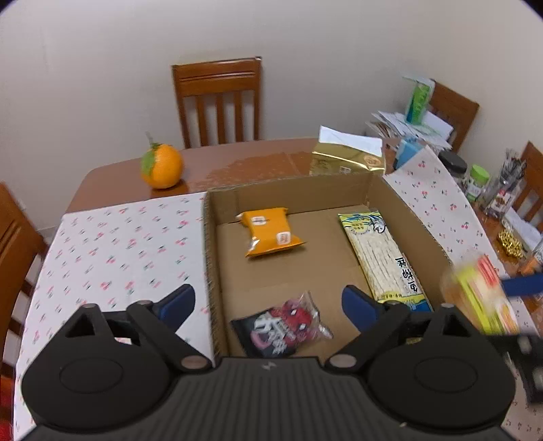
(1) Distance, the point at (x=385, y=105) to the point at (x=334, y=209), in mm? Just the number.
Solution: 1200
(2) What depth would a depth sensor at the camera report for the point at (x=101, y=171), in mm? Just the number.
Solution: 488
(3) Of the point at (x=269, y=203) and the point at (x=301, y=115), which lies nearer to the camera?
Solution: point at (x=269, y=203)
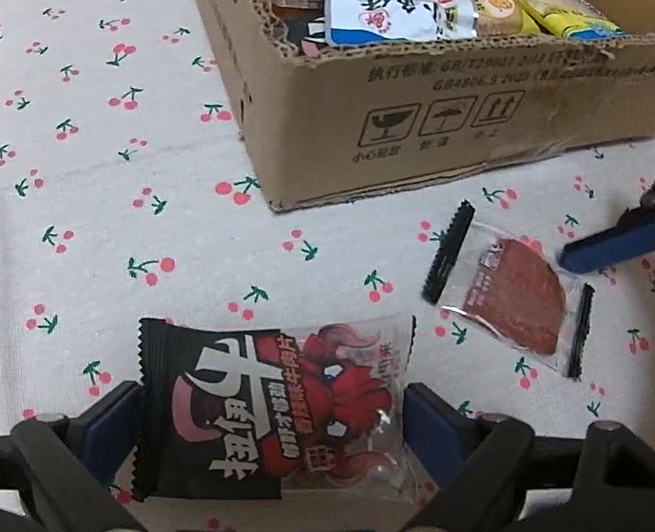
(4) Distance, the point at (x=140, y=225) to the point at (x=153, y=143), in mm? Just the number.
Solution: 40
(5) What depth would a depth sensor at the camera report for the point at (x=153, y=143), in mm? Just the number.
Solution: 202
(6) Of the point at (x=310, y=434) and the point at (x=5, y=234), which lies nearer to the camera?
Solution: point at (x=310, y=434)
